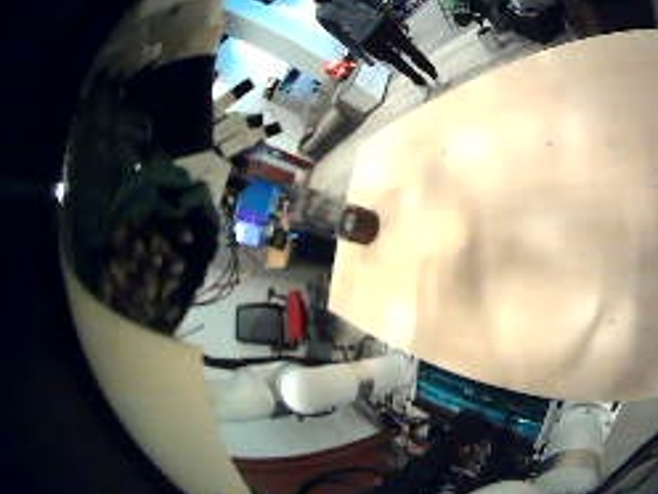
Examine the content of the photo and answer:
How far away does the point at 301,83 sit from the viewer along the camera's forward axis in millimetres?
3508

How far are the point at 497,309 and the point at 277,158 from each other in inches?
178.36

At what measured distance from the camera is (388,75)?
7.388 ft

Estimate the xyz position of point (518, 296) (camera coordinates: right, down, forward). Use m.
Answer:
(0.289, 0.097, 0.220)

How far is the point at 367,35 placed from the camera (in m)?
1.131

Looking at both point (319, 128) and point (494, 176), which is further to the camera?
point (319, 128)

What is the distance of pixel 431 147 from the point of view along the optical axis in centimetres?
45.5

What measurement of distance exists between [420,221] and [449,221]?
0.293 feet

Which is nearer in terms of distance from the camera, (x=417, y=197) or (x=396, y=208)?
(x=417, y=197)

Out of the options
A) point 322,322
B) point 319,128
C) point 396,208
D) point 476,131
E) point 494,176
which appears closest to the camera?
point 494,176

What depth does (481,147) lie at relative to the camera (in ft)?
1.009

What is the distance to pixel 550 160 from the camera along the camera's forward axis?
6.66 inches

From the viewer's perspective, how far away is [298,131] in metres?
4.132

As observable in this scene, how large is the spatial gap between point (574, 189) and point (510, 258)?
0.166m

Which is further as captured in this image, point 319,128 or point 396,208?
point 319,128

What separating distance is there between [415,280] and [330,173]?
3192 millimetres

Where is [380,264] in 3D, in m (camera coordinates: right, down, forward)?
(0.146, 0.052, 0.573)

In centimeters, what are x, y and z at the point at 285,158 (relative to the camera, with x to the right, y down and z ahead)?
(-102.1, -179.6, 415.0)

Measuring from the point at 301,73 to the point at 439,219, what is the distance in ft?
15.951

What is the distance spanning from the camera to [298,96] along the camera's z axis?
3.635 metres

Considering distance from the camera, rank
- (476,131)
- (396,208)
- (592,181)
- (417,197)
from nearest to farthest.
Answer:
(592,181) < (476,131) < (417,197) < (396,208)

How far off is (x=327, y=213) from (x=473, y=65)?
197.7cm

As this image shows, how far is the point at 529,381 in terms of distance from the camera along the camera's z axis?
0.177m
